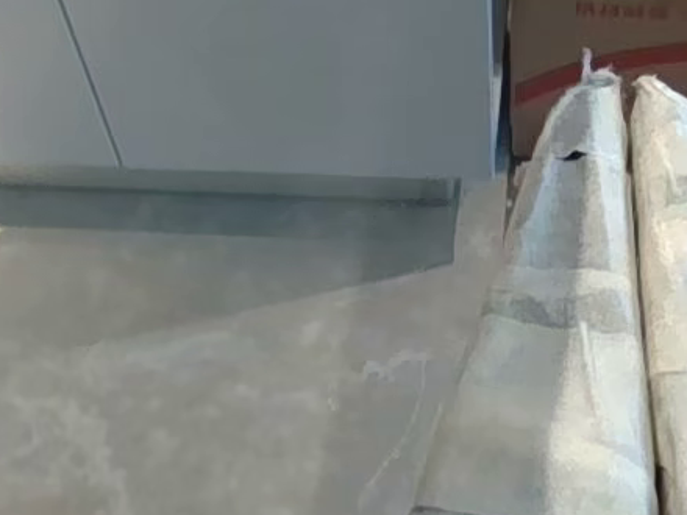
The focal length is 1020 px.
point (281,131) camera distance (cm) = 91.9
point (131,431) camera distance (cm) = 92.6
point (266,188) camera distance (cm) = 106.9
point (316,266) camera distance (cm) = 101.7
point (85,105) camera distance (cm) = 94.0
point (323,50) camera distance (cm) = 83.7
